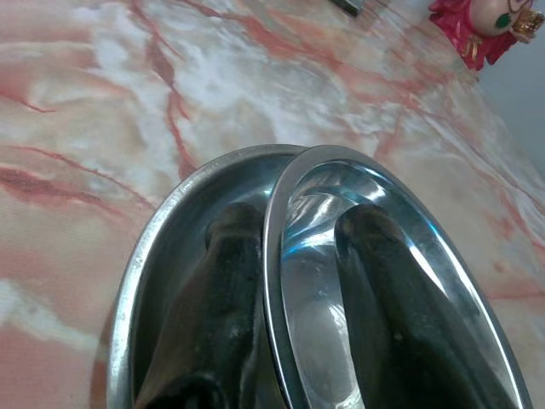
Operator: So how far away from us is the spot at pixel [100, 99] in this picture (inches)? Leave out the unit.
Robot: 7.0
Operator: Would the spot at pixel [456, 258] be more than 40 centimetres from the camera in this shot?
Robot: no
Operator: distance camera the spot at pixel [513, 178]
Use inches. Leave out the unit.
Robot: 17.1
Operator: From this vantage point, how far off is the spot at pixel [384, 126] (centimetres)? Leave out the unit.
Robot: 32.7
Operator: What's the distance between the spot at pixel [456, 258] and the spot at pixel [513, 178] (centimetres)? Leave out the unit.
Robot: 32.5
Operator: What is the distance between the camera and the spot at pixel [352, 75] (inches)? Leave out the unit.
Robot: 14.2
